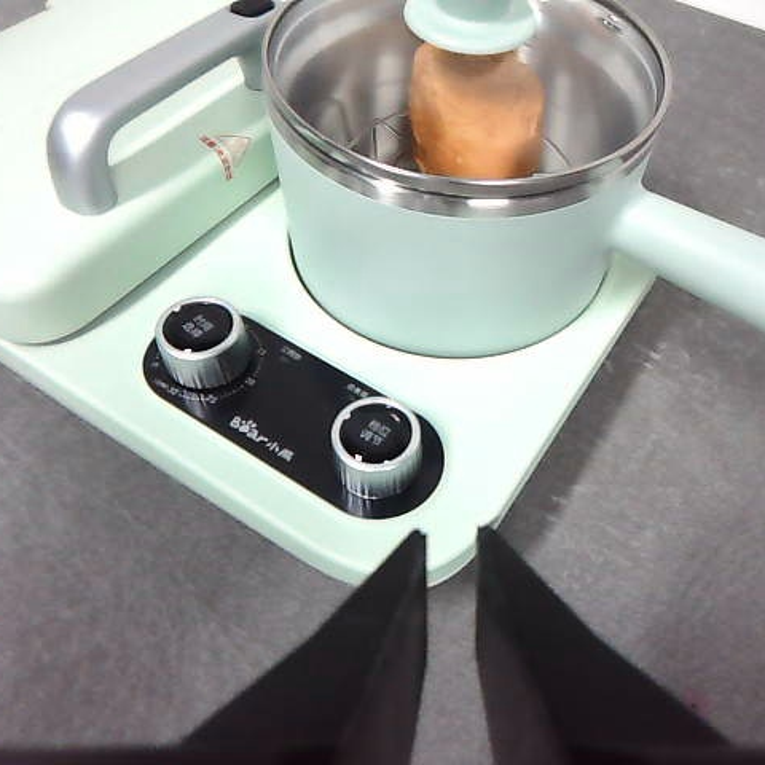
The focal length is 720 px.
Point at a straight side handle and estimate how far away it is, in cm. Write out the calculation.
Position in the image: (724, 263)
Edges: (707, 300), (738, 228)
Span in pixels = √((738 - 707)² + (300 - 228)²) = 78 px
Actual span ≈ 2.8 cm
Depth = focal length · actual span / span in pixels = 720 · 2.8 / 78 = 25.8 cm
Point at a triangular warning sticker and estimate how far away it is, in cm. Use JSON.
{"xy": [225, 152], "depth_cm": 33.0}
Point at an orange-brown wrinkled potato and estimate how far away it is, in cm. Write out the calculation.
Position in the image: (477, 109)
Edges: (410, 107), (540, 118)
Span in pixels = √((540 - 410)² + (118 - 107)²) = 130 px
Actual span ≈ 5.3 cm
Depth = focal length · actual span / span in pixels = 720 · 5.3 / 130 = 29.4 cm
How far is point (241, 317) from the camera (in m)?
0.311
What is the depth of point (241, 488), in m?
0.265
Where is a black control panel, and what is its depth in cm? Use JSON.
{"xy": [290, 418], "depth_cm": 28.2}
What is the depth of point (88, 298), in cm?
29.5
